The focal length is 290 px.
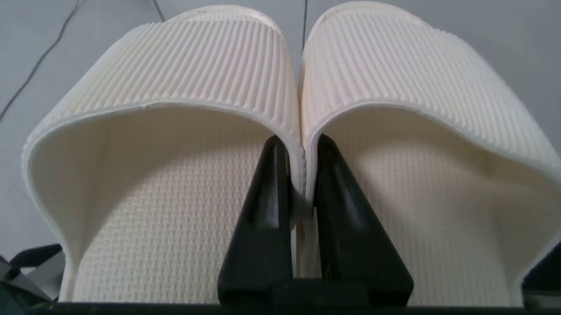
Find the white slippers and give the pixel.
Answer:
(210,79)

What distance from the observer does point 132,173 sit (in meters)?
0.13
